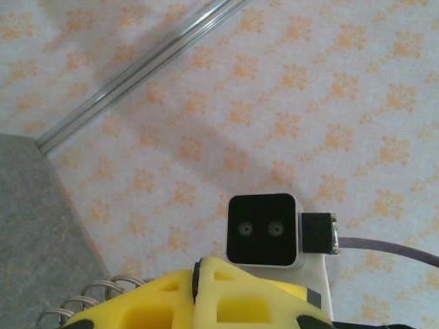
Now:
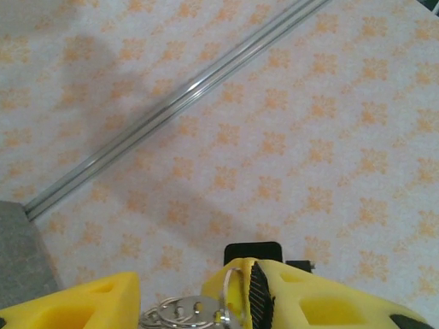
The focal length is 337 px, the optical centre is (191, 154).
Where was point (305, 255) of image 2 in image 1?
[320, 193]
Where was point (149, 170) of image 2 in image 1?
[161, 104]
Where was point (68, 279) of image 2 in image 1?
[84, 211]
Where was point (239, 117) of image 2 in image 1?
[258, 48]
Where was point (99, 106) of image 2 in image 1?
[108, 34]
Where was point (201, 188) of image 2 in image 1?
[216, 124]
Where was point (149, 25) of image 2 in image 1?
out of view
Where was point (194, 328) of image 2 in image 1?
moved
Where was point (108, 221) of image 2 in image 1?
[120, 156]
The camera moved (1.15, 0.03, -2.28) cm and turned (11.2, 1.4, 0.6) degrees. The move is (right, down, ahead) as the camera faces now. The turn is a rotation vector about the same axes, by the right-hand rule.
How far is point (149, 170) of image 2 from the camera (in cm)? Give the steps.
Match in image 1: (161, 104)
Lens distortion: small
Without the rotation = (161, 104) rotated by (-11.2, -1.4, -0.6) degrees = (153, 171)
Shift in x = 153 - 149 = 4 px, too small to triangulate
Depth ≈ 74.2 cm
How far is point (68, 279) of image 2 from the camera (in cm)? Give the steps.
Match in image 1: (84, 211)
Lens distortion: small
Without the rotation = (84, 211) rotated by (-11.2, -1.4, -0.6) degrees = (70, 284)
Shift in y = 284 - 279 = 5 px, too small to triangulate
Depth ≈ 73.0 cm
